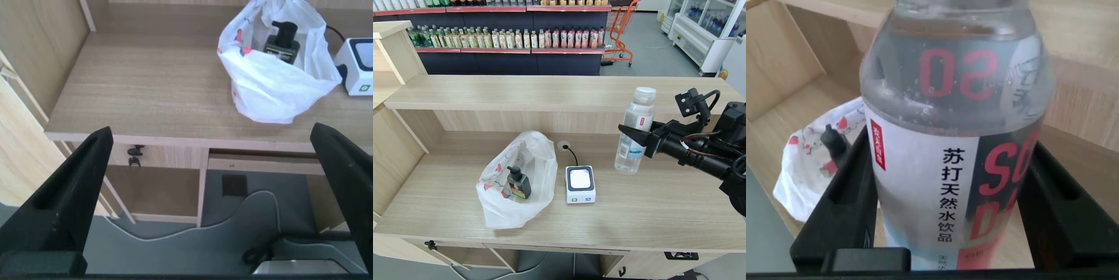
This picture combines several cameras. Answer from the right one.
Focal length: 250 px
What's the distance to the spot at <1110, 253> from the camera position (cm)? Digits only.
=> 6.6
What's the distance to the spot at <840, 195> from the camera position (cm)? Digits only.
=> 8.4
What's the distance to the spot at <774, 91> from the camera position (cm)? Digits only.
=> 74.9
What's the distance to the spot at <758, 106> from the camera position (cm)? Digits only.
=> 73.8
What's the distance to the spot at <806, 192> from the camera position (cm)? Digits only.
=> 41.8
